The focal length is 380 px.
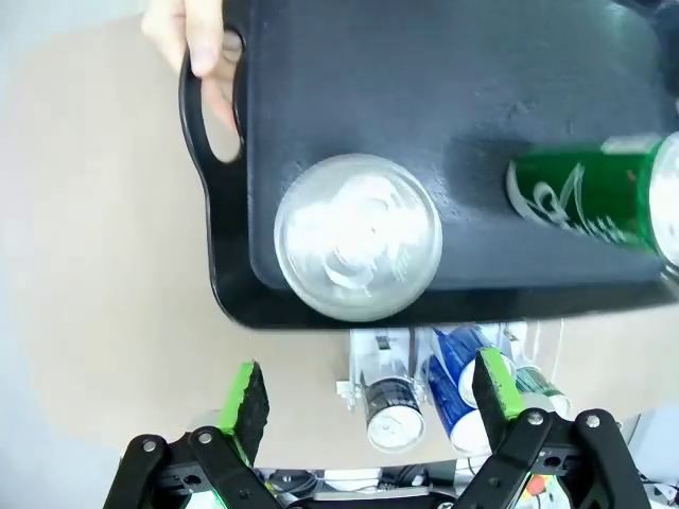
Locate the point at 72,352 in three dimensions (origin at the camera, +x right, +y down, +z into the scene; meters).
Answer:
(-0.367, 0.129, 0.430)

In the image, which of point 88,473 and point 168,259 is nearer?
point 168,259

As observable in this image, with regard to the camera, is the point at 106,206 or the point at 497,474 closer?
the point at 497,474

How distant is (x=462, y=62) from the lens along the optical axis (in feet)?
0.77

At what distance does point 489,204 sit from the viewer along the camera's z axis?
252mm

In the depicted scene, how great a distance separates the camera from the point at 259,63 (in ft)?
0.75

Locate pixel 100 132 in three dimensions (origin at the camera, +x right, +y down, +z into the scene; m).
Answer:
(-0.289, -0.154, 0.385)

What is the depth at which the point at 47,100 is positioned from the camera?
1.223 feet

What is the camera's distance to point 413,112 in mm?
239

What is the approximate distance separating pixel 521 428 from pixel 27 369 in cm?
64.3

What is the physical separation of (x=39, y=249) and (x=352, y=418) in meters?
0.47

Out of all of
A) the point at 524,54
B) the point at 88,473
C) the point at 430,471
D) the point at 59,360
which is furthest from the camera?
the point at 88,473

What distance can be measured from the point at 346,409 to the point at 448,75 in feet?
1.26

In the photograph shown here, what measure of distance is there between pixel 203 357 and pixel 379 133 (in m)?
0.34

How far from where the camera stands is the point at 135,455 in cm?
9.0

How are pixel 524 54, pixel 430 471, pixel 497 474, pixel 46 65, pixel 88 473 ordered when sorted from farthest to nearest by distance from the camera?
pixel 88 473 → pixel 430 471 → pixel 46 65 → pixel 524 54 → pixel 497 474

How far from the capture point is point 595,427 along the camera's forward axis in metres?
0.08

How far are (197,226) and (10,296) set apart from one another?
340 millimetres

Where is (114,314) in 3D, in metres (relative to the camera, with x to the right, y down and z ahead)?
(-0.282, 0.069, 0.422)

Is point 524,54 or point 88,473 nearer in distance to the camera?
point 524,54

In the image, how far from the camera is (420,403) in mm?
454

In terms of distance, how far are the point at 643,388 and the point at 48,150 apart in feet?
3.15

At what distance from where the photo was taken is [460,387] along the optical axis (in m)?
0.30
